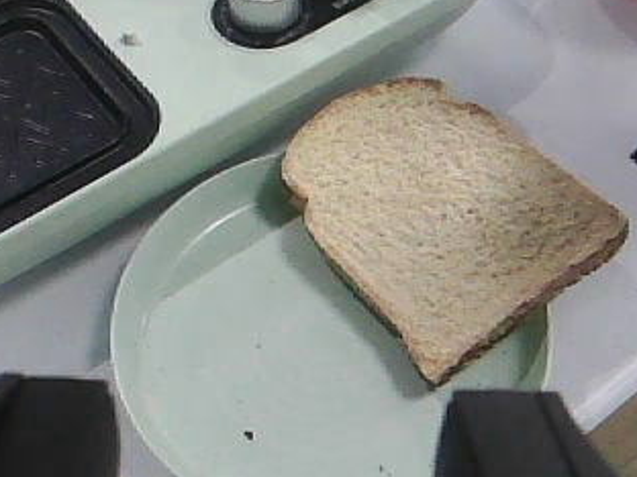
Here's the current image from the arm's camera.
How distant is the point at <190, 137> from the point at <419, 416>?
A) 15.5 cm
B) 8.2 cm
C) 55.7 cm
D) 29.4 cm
A
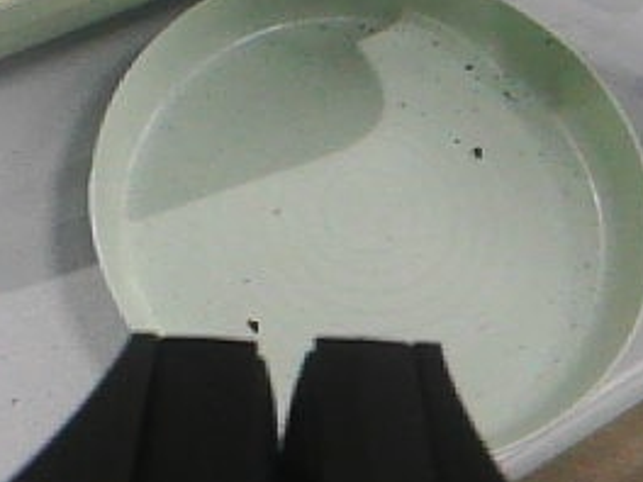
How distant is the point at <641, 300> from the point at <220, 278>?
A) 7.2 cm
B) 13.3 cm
B
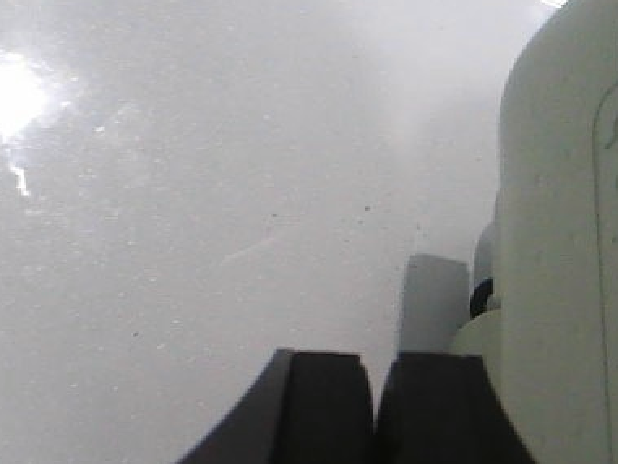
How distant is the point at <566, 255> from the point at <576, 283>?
0.8 cm.
